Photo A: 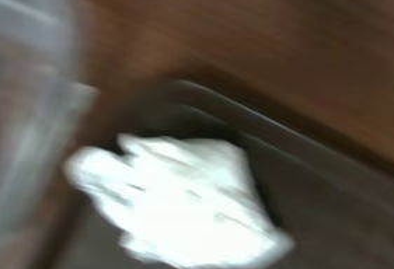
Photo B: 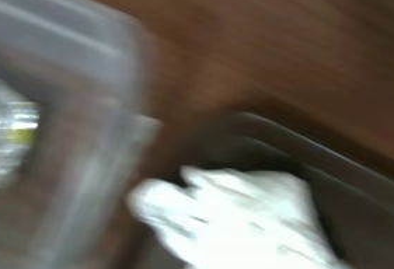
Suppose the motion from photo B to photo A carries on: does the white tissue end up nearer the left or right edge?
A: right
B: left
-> B
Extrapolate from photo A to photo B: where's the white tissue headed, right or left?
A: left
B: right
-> B
